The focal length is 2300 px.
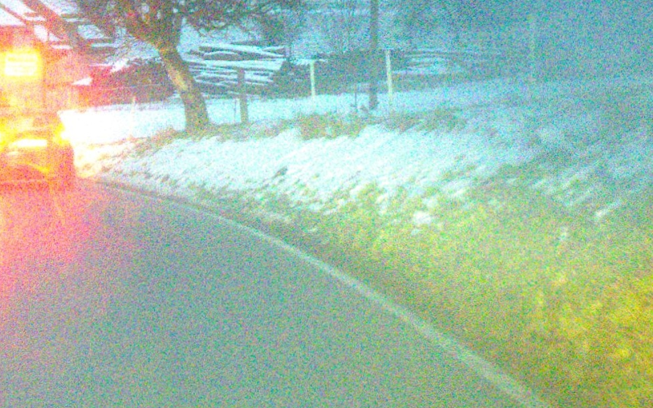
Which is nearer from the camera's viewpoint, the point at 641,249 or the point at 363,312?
the point at 641,249

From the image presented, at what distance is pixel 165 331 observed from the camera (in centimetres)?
1475

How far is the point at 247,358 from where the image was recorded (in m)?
13.5

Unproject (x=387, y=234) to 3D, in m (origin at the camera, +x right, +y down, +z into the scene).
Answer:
(0.56, 0.28, 21.13)

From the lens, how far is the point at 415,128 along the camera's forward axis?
30.1 meters

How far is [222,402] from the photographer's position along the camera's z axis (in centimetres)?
1146

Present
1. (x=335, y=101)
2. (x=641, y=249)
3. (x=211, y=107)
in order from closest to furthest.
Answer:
(x=641, y=249) < (x=335, y=101) < (x=211, y=107)

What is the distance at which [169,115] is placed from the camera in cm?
5998

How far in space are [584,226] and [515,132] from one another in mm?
8294

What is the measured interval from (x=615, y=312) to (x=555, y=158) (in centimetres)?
681

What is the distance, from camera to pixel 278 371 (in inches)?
498

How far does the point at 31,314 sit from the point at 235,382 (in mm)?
4346

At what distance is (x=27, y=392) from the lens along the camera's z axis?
1191 cm

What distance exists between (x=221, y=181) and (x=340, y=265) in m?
14.9

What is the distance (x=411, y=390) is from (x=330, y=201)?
14.8 m

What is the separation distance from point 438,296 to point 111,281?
2971 millimetres

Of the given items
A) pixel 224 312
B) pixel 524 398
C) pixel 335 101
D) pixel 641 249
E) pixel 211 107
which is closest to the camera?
pixel 524 398

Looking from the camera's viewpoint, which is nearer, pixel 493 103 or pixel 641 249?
pixel 641 249

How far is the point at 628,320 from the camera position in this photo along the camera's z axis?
12158 millimetres

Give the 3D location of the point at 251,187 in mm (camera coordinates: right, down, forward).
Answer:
(-1062, -227, 32575)

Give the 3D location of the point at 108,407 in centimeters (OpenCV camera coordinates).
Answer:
(-107, 100, 1134)

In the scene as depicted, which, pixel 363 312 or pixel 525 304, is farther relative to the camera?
pixel 363 312

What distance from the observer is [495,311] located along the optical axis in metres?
14.8
